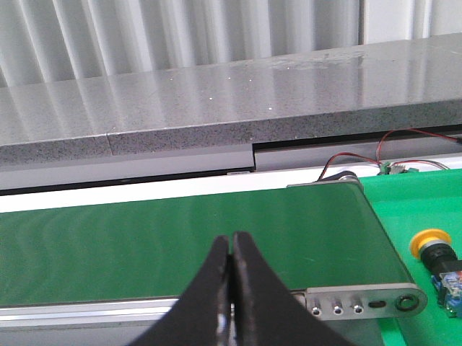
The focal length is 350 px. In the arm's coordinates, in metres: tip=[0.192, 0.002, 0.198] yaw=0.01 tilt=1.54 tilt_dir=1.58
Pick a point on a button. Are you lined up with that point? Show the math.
Button: at (437, 254)
Spot straight below the gripper: below the image
Gap right in the image ≈ 0.168 m
Gap up in the image ≈ 0.178 m
Image right, in the arm's axes = (cos(yaw), sin(yaw)) = (cos(0.01), sin(0.01)) = (1.000, 0.010)
Image up, in the arm's axes = (-sin(yaw), cos(yaw)) = (-0.010, 1.000)
Move = gap right × image right + gap up × image up = 0.168 × (1.000, 0.010) + 0.178 × (-0.010, 1.000) = (0.166, 0.180) m
Target = tip + move = (0.192, 0.002) + (0.166, 0.180) = (0.358, 0.182) m
Distance to move = √(0.166² + 0.180²) = 0.245 m
Lined up (within 0.02 m)? 0.245 ≥ 0.02, so no
